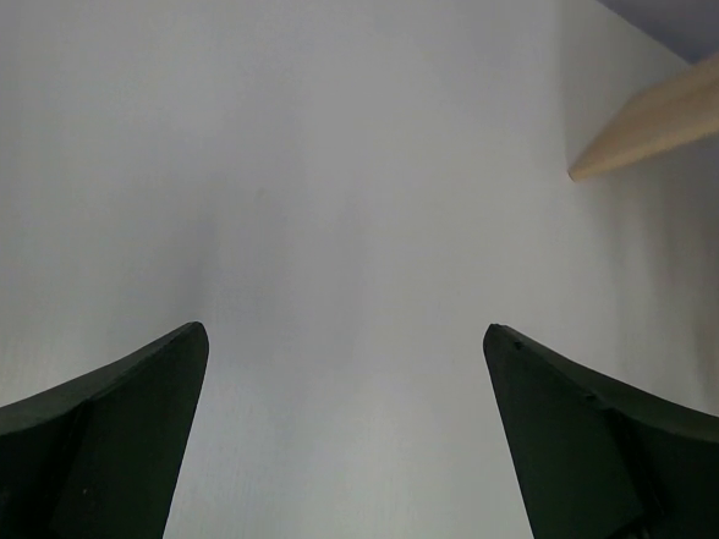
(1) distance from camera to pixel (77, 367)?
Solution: Roughly 287 mm
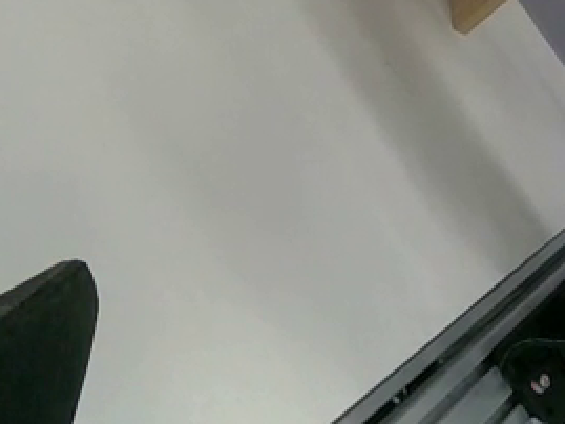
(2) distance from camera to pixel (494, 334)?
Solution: Roughly 558 mm
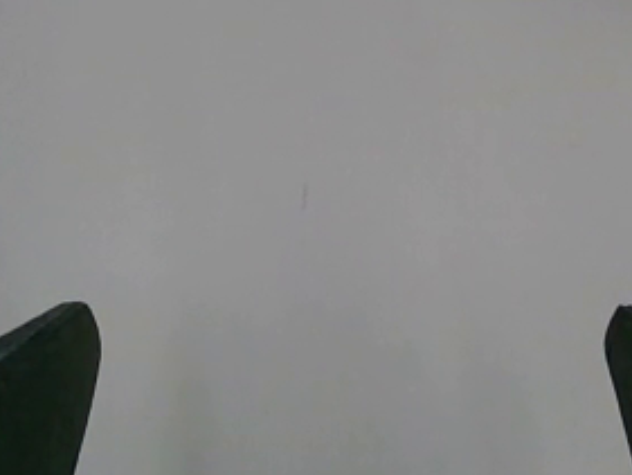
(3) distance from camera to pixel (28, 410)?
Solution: Roughly 120 mm
